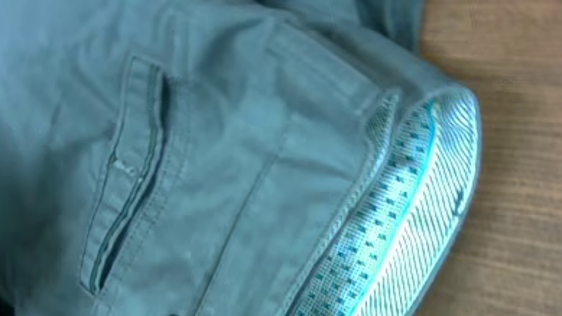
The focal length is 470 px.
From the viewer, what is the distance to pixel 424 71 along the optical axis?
16.9 centimetres

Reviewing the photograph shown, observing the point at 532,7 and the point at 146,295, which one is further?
the point at 146,295

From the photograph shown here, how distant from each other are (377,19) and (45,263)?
22.8cm

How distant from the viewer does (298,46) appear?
0.183 m

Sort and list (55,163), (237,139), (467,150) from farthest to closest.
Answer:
(55,163) > (237,139) > (467,150)

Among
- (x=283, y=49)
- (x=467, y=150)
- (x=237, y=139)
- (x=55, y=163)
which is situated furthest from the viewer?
(x=55, y=163)

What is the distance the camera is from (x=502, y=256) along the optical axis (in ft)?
0.621

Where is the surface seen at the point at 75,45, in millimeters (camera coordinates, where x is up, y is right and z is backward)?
(62, -113, -262)

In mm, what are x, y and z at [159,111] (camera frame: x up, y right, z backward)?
(23, -60, -234)

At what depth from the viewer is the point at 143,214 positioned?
238mm

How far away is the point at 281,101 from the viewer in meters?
0.194

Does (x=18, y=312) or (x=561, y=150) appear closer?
(x=561, y=150)

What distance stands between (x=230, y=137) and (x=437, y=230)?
9.7 centimetres

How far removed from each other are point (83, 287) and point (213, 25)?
163 millimetres

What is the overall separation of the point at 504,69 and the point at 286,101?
8.7cm

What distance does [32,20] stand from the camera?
0.917 feet

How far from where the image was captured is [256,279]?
0.657ft

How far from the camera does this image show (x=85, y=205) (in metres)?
0.256

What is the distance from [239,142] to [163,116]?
0.049m

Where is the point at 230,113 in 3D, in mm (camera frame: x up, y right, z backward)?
(20, -22, -211)

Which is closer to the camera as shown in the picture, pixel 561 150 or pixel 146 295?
pixel 561 150

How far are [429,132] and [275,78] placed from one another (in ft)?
0.212

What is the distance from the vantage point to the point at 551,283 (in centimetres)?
18.2
